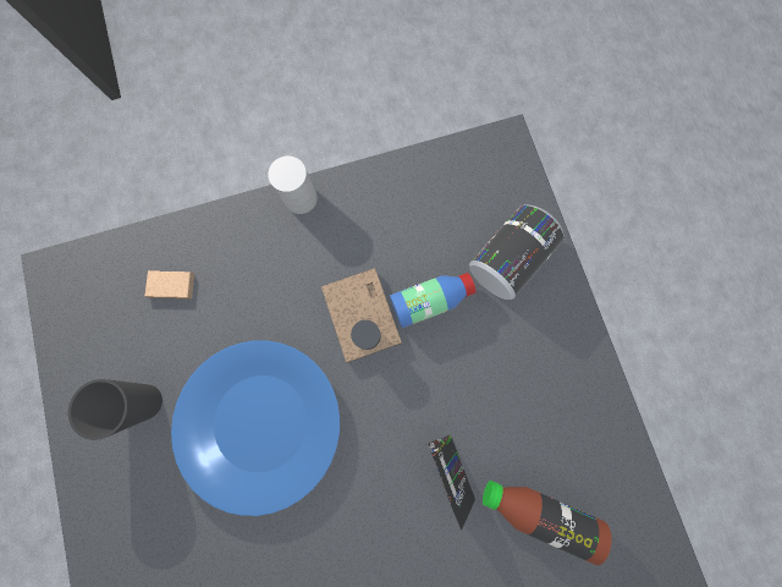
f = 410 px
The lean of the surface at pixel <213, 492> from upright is 65 deg.
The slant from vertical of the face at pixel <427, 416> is 90 deg.
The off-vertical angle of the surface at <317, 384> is 65 deg.
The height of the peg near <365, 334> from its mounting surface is 3.6 centimetres.
